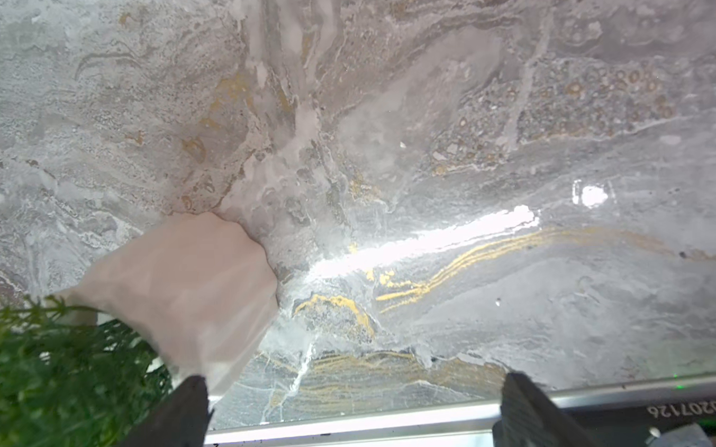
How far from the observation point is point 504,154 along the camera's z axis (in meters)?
0.164

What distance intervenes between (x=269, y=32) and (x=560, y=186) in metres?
0.154

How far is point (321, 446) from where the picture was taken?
26.7 cm

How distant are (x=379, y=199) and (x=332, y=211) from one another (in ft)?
0.092

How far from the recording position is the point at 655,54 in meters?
0.137

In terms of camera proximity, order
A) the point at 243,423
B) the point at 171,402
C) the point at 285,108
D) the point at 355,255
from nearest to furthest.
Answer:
the point at 171,402 < the point at 285,108 < the point at 355,255 < the point at 243,423

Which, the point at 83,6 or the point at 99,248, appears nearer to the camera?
the point at 83,6

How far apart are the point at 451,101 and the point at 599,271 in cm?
10.2

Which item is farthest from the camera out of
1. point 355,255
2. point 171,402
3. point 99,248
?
point 99,248

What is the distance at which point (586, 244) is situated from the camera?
17.0 centimetres

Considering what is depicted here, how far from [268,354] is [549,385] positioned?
171 mm

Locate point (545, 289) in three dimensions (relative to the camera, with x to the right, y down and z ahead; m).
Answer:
(0.093, 0.030, 0.183)

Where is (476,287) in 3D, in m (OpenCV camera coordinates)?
(0.062, 0.030, 0.192)

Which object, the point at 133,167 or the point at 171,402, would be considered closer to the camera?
the point at 171,402

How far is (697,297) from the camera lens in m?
0.166

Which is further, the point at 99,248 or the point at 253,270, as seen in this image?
the point at 99,248

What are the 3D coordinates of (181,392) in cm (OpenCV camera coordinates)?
(-4.3, 3.8, 8.9)

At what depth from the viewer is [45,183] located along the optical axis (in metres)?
0.246

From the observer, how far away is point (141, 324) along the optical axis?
154mm

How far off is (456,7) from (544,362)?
0.563 feet

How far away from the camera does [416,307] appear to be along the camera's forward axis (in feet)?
0.673

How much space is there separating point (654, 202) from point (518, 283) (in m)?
0.066

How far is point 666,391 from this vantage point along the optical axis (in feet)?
0.609
